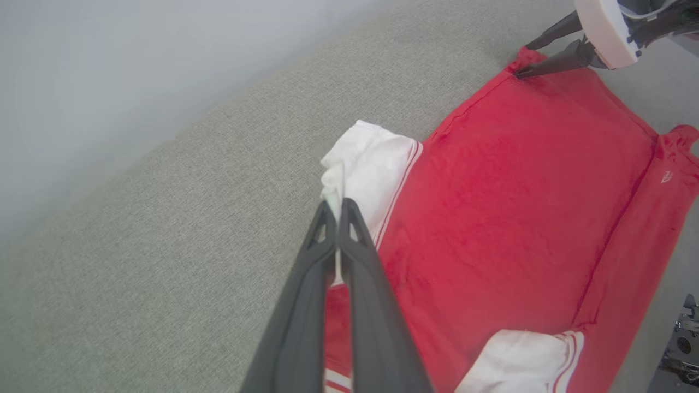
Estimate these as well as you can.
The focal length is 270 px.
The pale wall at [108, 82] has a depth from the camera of 37.0 centimeters.
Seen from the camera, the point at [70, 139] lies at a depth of 38.2 centimeters.
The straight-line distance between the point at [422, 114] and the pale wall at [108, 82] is 44.0 centimeters.
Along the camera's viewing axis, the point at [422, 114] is 31.0 centimeters out.
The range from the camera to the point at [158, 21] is 36.1 centimeters.
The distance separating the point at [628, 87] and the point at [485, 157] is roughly 26.1 centimeters.
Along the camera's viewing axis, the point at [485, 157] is 28.2 centimeters out.
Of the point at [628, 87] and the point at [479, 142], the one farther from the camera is the point at [628, 87].
